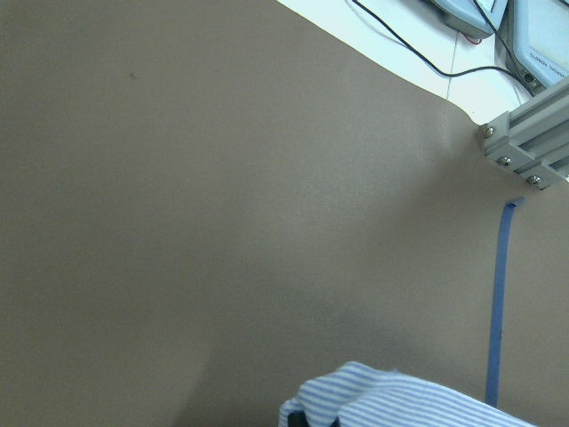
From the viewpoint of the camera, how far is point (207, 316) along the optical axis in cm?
20.8

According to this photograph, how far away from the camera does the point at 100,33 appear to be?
237mm

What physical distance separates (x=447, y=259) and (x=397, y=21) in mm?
367

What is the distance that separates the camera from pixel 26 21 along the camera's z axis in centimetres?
22.1

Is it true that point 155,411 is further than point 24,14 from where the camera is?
No

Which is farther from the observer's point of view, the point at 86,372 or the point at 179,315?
the point at 179,315

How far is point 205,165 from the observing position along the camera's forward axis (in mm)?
236

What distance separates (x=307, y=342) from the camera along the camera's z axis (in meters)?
0.22

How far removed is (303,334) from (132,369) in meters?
0.09

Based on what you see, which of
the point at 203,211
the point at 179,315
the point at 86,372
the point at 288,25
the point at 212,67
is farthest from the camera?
the point at 288,25

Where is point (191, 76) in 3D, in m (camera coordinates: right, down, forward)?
(-0.057, -0.085, 0.252)

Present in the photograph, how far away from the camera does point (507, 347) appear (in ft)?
0.91

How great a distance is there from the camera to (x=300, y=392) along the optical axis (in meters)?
0.18

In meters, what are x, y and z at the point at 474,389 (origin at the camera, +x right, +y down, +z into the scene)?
(0.118, 0.108, 0.257)

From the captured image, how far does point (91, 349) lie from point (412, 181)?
226 mm

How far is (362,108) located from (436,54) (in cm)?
30.2

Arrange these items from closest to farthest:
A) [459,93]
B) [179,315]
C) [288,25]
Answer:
[179,315], [288,25], [459,93]

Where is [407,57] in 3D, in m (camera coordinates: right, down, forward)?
(0.151, -0.195, 0.509)

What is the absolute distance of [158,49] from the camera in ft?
0.81

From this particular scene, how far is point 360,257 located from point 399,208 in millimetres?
51

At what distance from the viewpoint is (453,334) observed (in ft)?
0.87

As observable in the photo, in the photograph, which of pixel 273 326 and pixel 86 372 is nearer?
pixel 86 372

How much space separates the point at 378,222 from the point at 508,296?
0.374 ft
